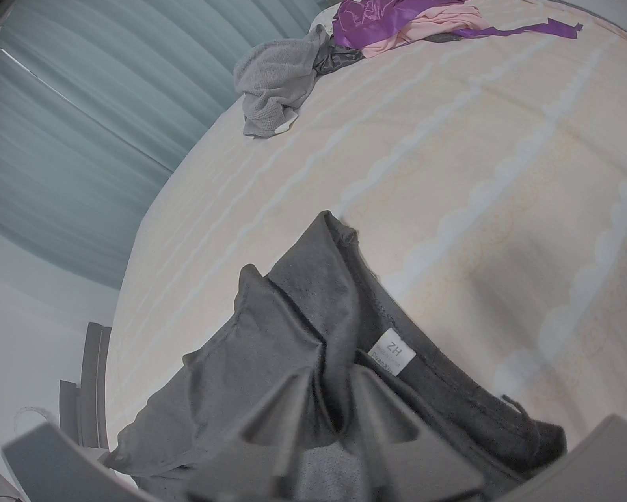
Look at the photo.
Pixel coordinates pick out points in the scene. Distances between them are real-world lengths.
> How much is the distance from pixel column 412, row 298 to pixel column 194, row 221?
38.4 cm.
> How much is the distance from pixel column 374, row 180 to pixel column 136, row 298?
65.9 cm.
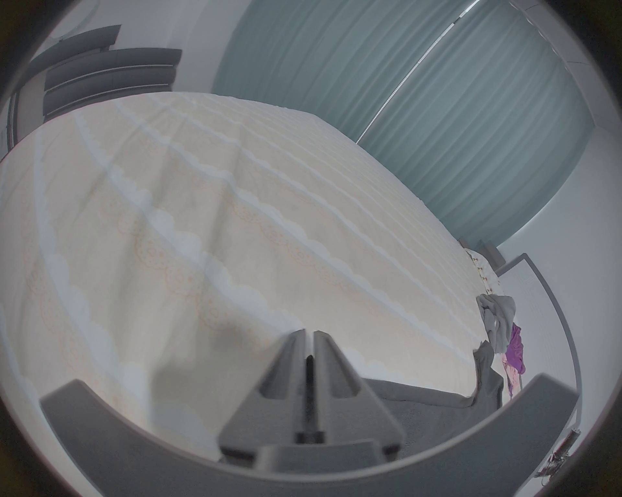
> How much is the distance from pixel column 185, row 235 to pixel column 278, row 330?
8.9 cm.
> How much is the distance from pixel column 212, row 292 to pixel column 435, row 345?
26.3 cm.
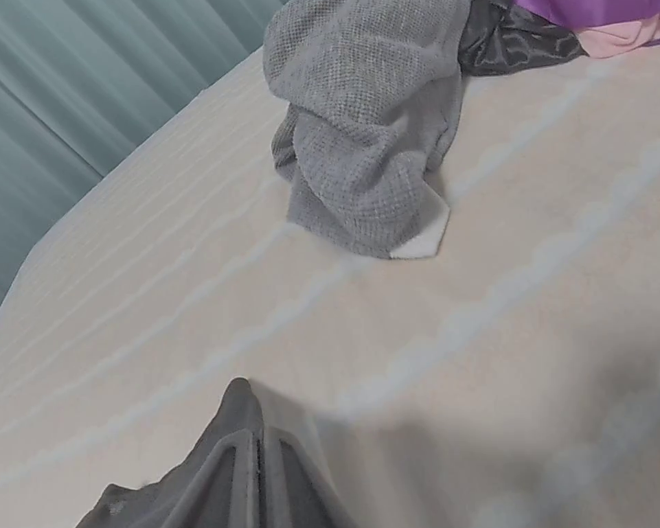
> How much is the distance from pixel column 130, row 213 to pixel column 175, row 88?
80.1 cm.
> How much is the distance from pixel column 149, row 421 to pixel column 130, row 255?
29.2 cm.
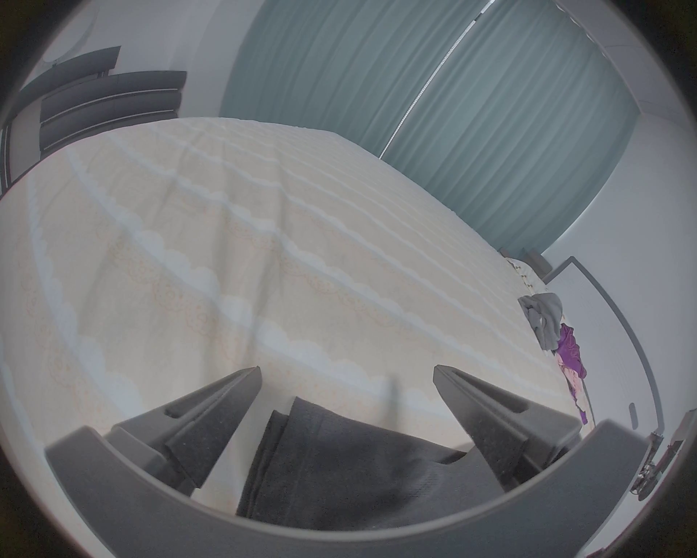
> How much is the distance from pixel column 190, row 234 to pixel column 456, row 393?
19.6 cm.
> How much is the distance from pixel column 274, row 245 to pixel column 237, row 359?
9.6 cm.
